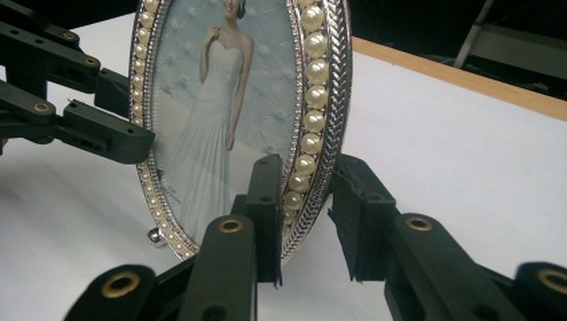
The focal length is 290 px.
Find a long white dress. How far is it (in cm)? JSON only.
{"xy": [195, 173], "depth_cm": 15.2}
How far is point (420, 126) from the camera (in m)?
0.292
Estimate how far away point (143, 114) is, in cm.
16.6
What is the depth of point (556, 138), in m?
0.288
